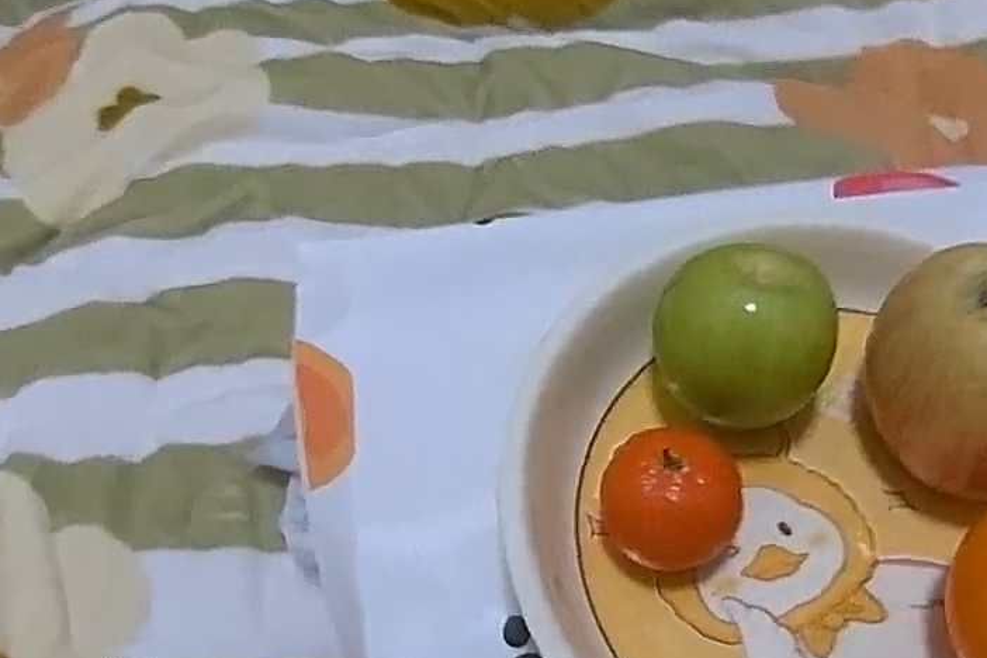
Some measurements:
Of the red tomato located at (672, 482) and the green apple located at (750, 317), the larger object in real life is the green apple.
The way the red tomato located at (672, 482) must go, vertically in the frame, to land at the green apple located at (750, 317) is up.
